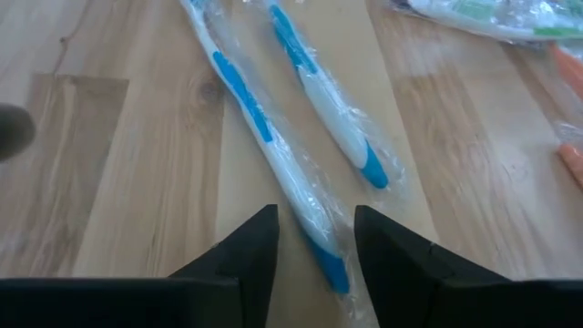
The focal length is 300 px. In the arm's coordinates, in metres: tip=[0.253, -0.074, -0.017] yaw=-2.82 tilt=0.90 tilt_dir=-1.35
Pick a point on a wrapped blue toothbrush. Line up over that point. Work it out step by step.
Wrapped blue toothbrush: at (274, 155)
Going straight down, the gripper lands at: (320, 218)
Gap right in the picture ≈ -0.019 m
Gap up in the picture ≈ 0.020 m
Picture right, in the arm's axes = (cos(yaw), sin(yaw)) = (cos(-2.82), sin(-2.82)) = (-0.949, -0.316)
Picture up, in the arm's axes = (-sin(yaw), cos(yaw)) = (0.316, -0.949)
Move = gap right × picture right + gap up × picture up = -0.019 × (-0.949, -0.316) + 0.020 × (0.316, -0.949) = (0.024, -0.013) m
New position = tip + move = (0.253, -0.074) + (0.024, -0.013) = (0.277, -0.087) m
Length of the move = √(0.024² + (-0.013)²) = 0.027 m
Lined up before moving (within 0.02 m)? 0.027 ≥ 0.02, so no
